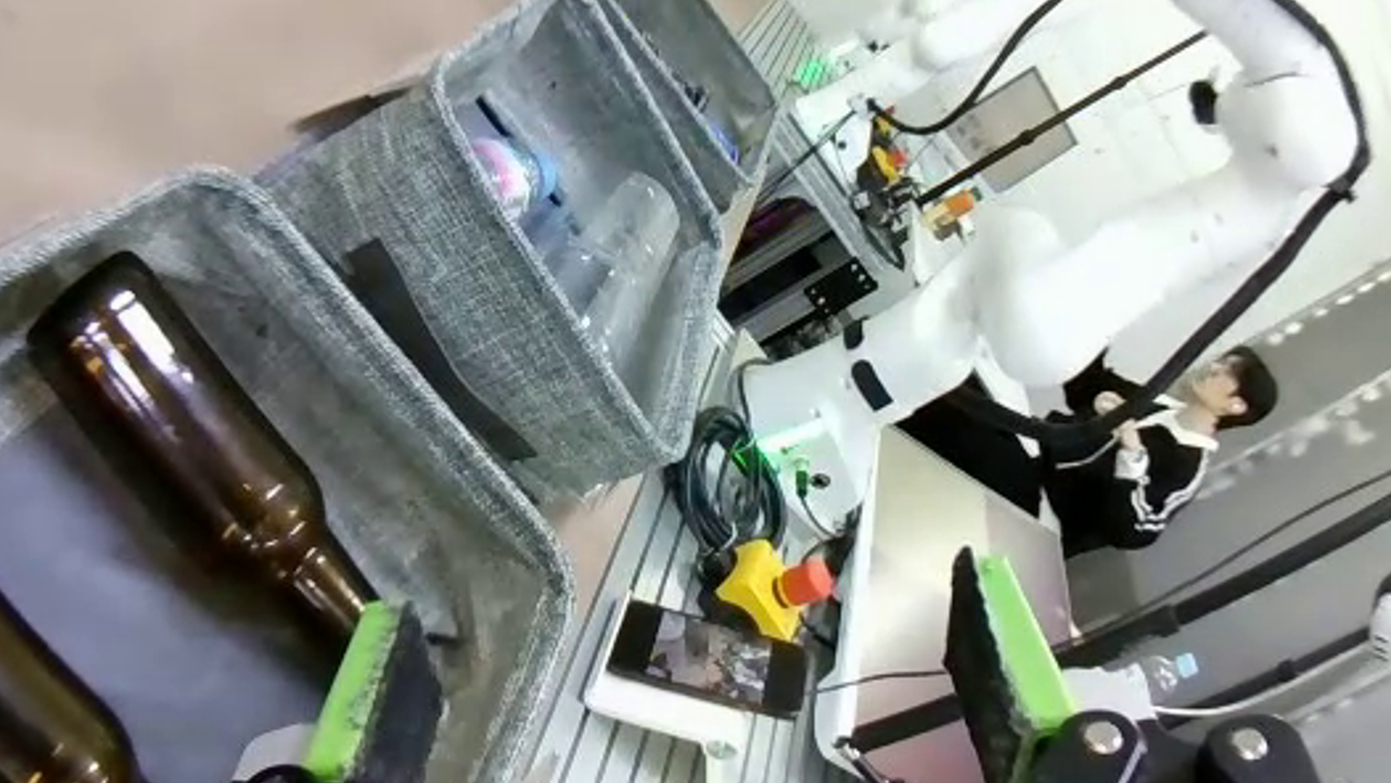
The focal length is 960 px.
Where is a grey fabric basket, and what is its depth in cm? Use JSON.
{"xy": [395, 178], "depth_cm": 38.9}
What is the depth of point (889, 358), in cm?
96.3
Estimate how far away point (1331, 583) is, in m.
2.448
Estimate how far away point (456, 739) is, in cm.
33.0
